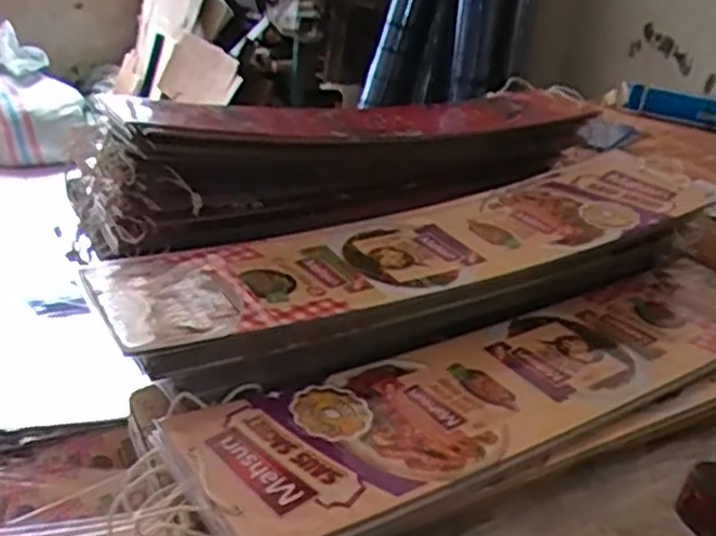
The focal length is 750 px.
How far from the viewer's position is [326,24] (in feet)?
8.219

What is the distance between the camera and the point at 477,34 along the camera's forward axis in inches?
88.08

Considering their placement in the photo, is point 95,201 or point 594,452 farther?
point 95,201

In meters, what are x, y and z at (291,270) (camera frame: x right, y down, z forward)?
(-0.051, 0.002, 0.576)

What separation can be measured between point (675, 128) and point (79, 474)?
4.477ft

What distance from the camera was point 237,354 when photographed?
500 mm

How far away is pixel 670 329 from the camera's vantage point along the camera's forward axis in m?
0.649

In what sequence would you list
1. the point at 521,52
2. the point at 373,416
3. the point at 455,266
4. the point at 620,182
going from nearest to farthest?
the point at 373,416
the point at 455,266
the point at 620,182
the point at 521,52

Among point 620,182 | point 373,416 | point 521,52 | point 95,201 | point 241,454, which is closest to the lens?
point 241,454

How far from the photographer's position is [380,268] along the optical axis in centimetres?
60.2

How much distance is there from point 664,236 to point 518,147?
221 mm

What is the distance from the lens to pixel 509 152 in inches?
34.53

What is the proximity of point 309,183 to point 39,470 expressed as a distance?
1142 millimetres

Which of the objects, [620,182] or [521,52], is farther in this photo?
[521,52]

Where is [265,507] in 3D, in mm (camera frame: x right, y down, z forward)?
(-51, 131, 409)

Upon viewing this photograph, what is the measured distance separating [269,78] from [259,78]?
5.4cm

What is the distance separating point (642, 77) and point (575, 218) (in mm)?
1658

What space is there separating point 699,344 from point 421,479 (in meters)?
0.314

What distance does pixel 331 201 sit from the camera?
2.571ft

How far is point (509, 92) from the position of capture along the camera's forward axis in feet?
3.276

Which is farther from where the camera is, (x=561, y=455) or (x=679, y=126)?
(x=679, y=126)

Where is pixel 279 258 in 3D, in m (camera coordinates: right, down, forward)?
(-0.061, -0.007, 0.586)

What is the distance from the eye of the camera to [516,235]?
66.2 cm
